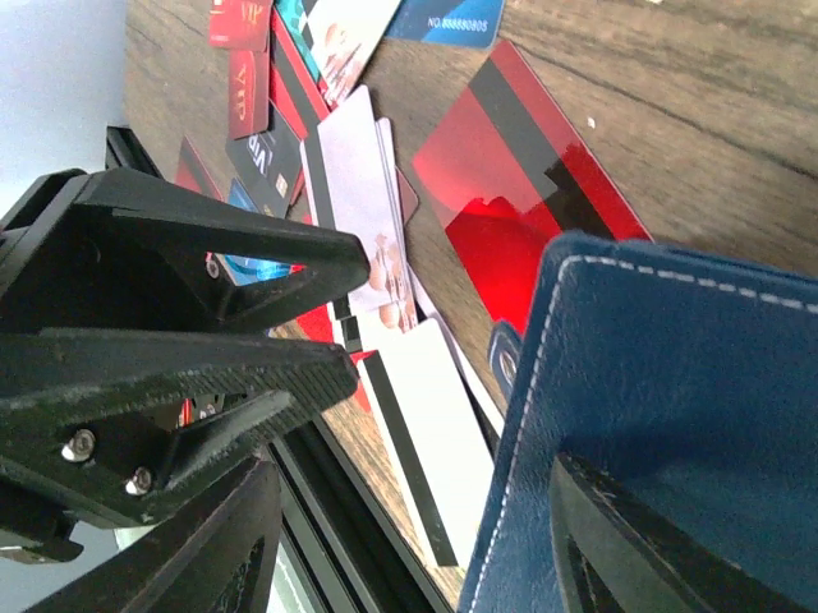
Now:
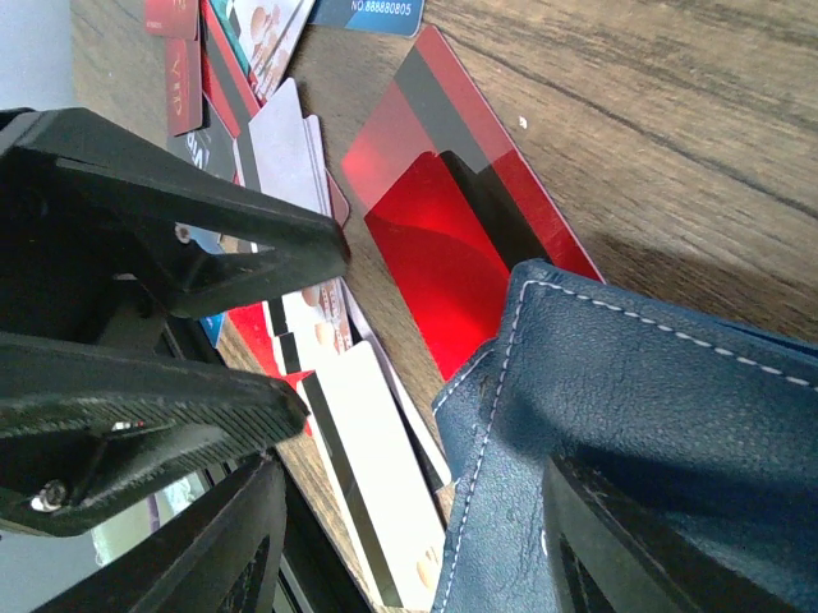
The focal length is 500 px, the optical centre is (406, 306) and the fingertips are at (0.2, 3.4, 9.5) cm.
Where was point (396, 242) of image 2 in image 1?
[465, 228]
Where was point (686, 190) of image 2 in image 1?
[739, 176]
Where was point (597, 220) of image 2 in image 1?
[658, 203]
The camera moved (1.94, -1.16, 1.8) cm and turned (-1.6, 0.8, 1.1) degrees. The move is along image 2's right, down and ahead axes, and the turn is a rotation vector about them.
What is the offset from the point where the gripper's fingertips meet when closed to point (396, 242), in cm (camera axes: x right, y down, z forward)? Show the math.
Match in image 1: (465, 228)
Lens distortion: small
Corrected for the turn = (465, 228) rotated by (1.6, -0.8, -1.1) degrees = (457, 213)
Parallax in x = 457 - 396 = 61 px
Pixels from centre = 457 - 406 = 51 px
Depth = (focal length * move right - pixels from centre * move ahead) / parallax = (500 * 1.94 - 51 * 1.8) / 61 = (970 - 91.8) / 61 = 878.2 / 61 = 14.4 cm
Right of the camera = (x - centre x) * depth / focal length = (396 - 406) * 14.4 / 500 = -0.3 cm
Down from the camera = (y - centre y) * depth / focal length = (242 - 306) * 14.4 / 500 = -1.8 cm
From the fingertips = (right, down, depth) - fingertips = (-0.3, -1.8, 14.4) - (0.2, 3.4, 9.5) = (-0.5, -5.2, 4.9) cm
Between the fingers? no
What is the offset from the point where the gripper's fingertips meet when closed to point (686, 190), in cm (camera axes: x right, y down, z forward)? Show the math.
Match in image 1: (739, 176)
Lens distortion: small
Corrected for the turn = (739, 176) rotated by (1.6, -0.8, -1.1) degrees = (729, 156)
Parallax in x = 729 - 686 = 43 px
Pixels from centre = 729 - 406 = 323 px
Depth = (focal length * move right - pixels from centre * move ahead) / parallax = (500 * 1.94 - 323 * 1.8) / 43 = (970 - 581.4) / 43 = 388.6 / 43 = 9.0 cm
Right of the camera = (x - centre x) * depth / focal length = (686 - 406) * 9.0 / 500 = 5.0 cm
Down from the camera = (y - centre y) * depth / focal length = (190 - 306) * 9.0 / 500 = -2.1 cm
From the fingertips = (right, down, depth) - fingertips = (5.0, -2.1, 9.0) - (0.2, 3.4, 9.5) = (4.8, -5.5, -0.5) cm
Between the fingers? no
